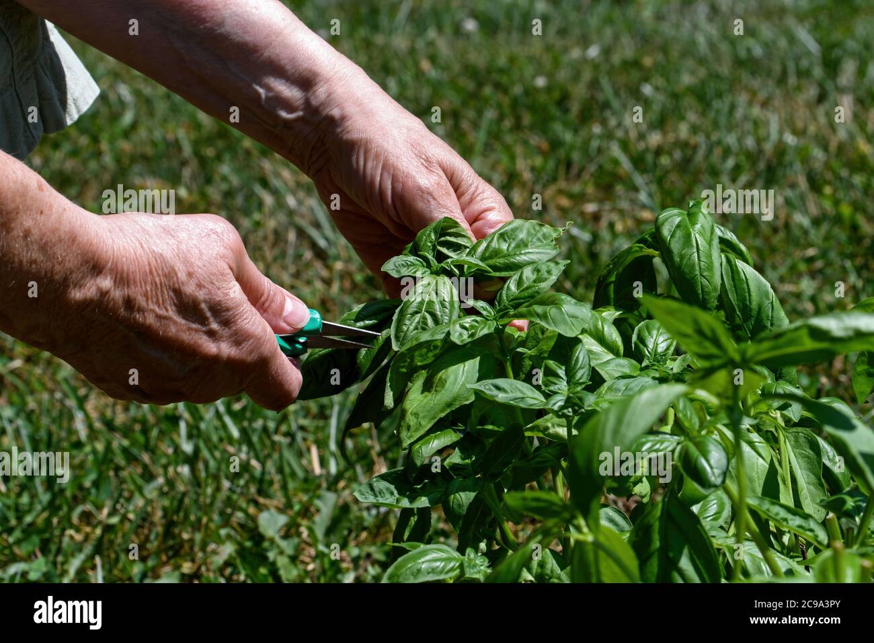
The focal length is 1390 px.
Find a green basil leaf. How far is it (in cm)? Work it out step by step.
Position in the image: (612, 438)
Opposite edges: (571, 500), (664, 384)
Apparent size = √((664 - 571)² + (500 - 384)²) = 149 px
True size ≈ 4.8 cm
Depth = focal length · true size / apparent size = 1390 · 4.8 / 149 = 44.8 cm
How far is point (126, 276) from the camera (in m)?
0.59
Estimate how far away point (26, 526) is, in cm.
83.0
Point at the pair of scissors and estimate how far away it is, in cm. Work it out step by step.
Position in the image: (323, 337)
Opposite edges: (276, 340), (380, 333)
Apparent size = √((380 - 276)² + (340 - 333)²) = 104 px
True size ≈ 5.0 cm
Depth = focal length · true size / apparent size = 1390 · 5.0 / 104 = 66.8 cm
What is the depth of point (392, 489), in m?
0.58
